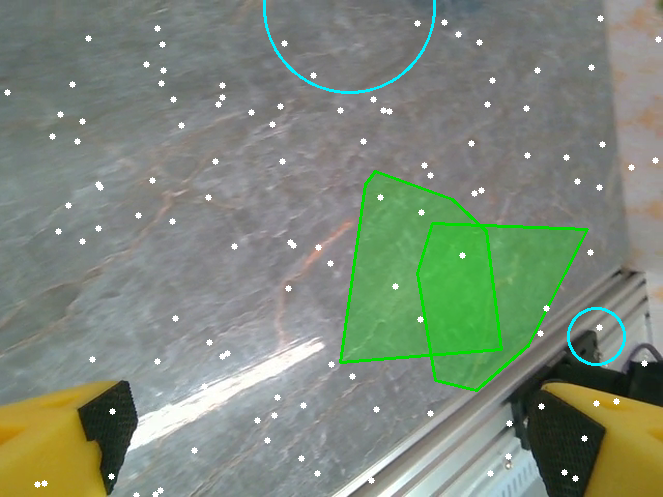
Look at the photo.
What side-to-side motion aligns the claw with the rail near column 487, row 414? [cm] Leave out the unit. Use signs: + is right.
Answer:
+16.2
